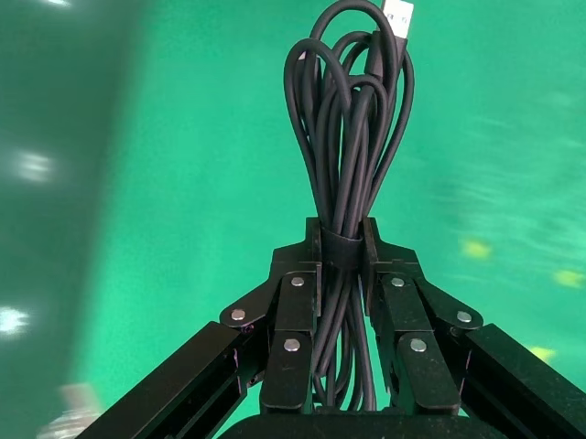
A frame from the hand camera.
The Euclidean distance from the surface at x=130, y=283 to the surface at x=253, y=306 measures 214 millimetres.
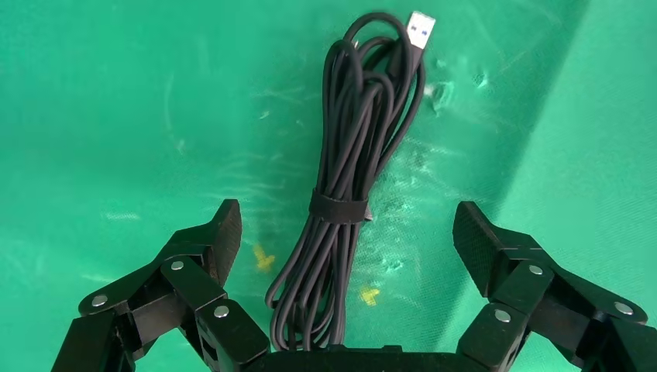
The Euclidean distance from the surface at x=342, y=130 to the surface at x=634, y=50 measures 145 millimetres.
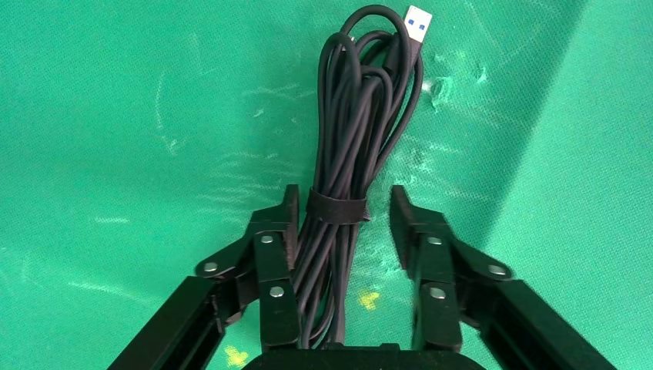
The Euclidean distance from the surface at x=349, y=309 to the surface at x=105, y=246 measures 140 millimetres.
